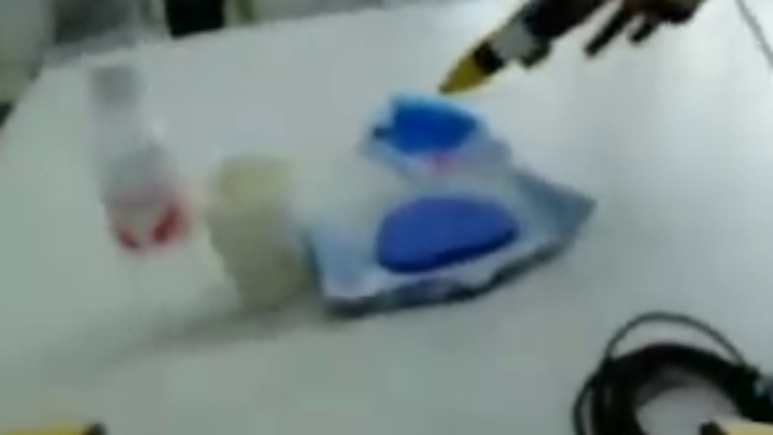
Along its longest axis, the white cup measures 103 millimetres.
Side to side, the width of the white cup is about 52 millimetres.
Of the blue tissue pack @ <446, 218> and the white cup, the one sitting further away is the blue tissue pack.
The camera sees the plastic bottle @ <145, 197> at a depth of 302 millimetres.
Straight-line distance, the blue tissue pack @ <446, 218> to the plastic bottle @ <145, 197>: 224 millimetres.
